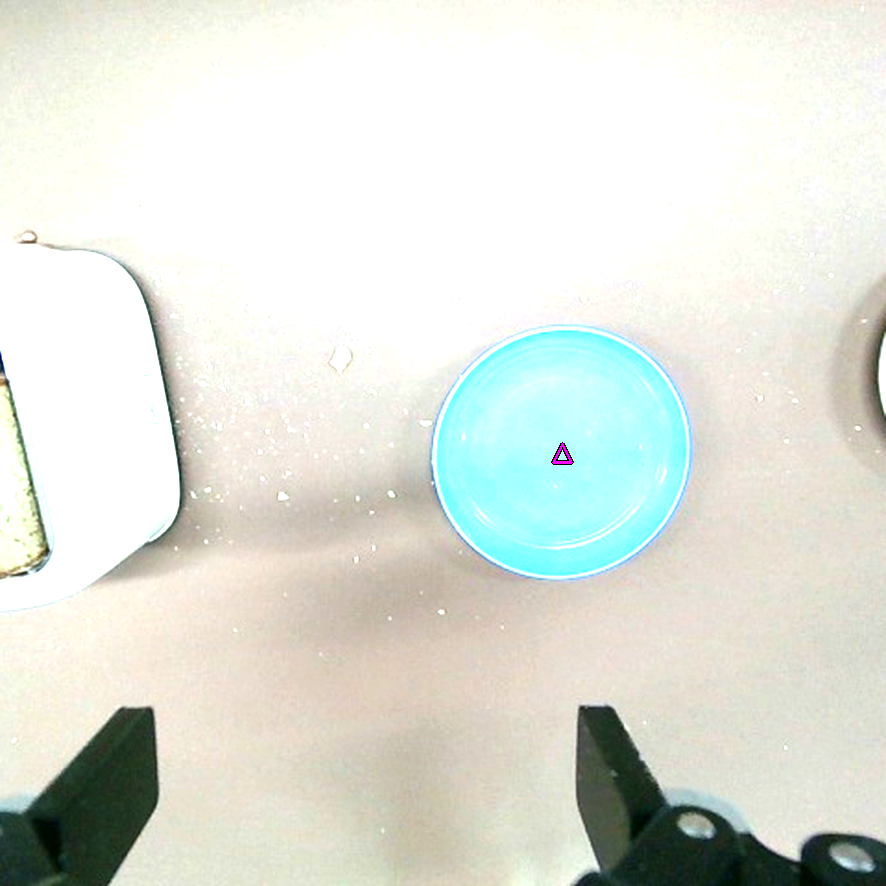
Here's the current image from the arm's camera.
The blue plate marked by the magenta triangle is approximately 7.9 inches in width.
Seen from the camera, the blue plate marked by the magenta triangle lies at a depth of 22.5 inches.
